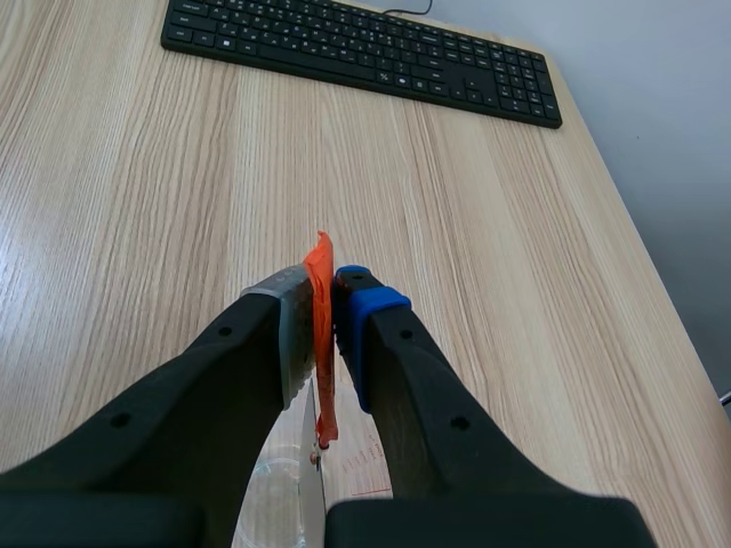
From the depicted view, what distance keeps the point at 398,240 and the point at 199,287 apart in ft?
0.51

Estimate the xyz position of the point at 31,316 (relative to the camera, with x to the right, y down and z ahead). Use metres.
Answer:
(-0.198, 0.026, 0.256)

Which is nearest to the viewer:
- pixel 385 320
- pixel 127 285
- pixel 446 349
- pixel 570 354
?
pixel 385 320

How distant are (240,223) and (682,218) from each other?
1.999 feet

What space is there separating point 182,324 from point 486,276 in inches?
9.09

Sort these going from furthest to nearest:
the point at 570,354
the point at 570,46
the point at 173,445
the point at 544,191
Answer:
the point at 570,46 > the point at 544,191 > the point at 570,354 > the point at 173,445

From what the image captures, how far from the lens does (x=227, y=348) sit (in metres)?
0.08

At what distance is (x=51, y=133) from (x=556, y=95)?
0.52 metres

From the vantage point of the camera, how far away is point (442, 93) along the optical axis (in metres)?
0.46

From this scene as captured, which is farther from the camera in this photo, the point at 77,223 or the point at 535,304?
the point at 535,304

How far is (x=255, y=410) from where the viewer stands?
94 mm

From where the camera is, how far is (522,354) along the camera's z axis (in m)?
0.34

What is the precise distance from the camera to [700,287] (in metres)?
0.66

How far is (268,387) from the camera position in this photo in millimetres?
100

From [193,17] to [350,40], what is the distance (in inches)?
5.90

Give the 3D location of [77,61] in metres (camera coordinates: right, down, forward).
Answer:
(-0.242, -0.173, 0.361)

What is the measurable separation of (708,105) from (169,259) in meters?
0.61

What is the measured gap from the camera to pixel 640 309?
0.40 meters

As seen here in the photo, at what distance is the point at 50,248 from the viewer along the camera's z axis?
0.28 m

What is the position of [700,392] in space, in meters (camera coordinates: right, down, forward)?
(0.272, 0.100, 0.365)

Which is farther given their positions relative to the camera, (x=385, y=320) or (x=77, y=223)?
(x=77, y=223)

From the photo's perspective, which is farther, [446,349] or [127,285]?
[446,349]

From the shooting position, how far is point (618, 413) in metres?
0.33
